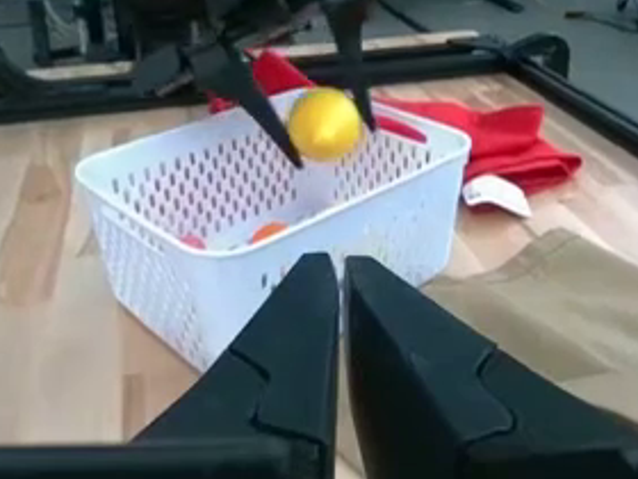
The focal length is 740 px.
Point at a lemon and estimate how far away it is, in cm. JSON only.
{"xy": [326, 124], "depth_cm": 42.0}
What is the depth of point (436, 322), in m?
0.081
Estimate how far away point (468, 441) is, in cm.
5.8
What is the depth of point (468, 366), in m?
0.071
